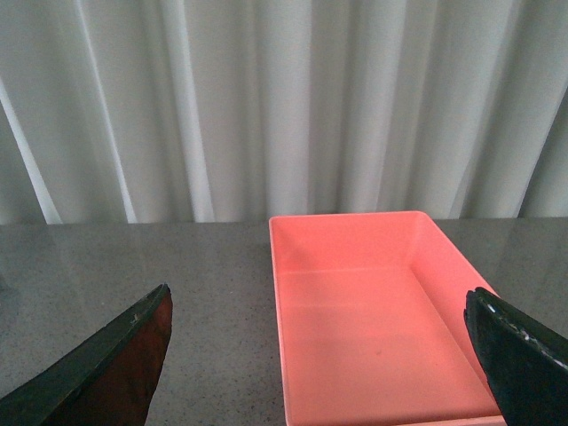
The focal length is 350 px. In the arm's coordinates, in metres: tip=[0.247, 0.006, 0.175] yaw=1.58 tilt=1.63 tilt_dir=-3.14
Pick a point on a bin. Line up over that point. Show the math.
Bin: pixel (373, 320)
Spot straight below the gripper: below the picture
Error right in the picture: about 0.108 m
Error up in the picture: about 0.296 m
Picture right, in the arm's axes = (cos(yaw), sin(yaw)) = (cos(1.58), sin(1.58)) = (-0.009, 1.000)
Picture up, in the arm's axes = (-sin(yaw), cos(yaw)) = (-1.000, -0.009)
Move = error right * picture right + error up * picture up = 0.108 * (-0.009, 1.000) + 0.296 * (-1.000, -0.009) = (-0.297, 0.105) m
Goal = tip + move = (0.247, 0.006) + (-0.297, 0.105) = (-0.050, 0.111) m
Length of the move = sqrt((-0.297)^2 + 0.105^2) = 0.315 m
Lined up already (within 0.02 m)? 0.315 >= 0.02, so no
